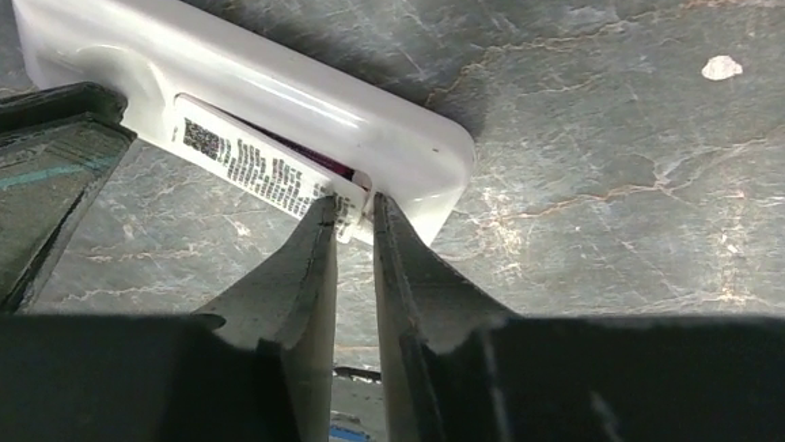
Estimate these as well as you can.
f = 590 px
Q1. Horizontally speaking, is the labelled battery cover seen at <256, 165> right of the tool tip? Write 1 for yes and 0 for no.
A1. 0

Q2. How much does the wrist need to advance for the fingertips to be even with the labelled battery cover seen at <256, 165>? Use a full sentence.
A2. Along the tool axis, the labelled battery cover seen at <256, 165> sits beyond the tool tip by 1 centimeter.

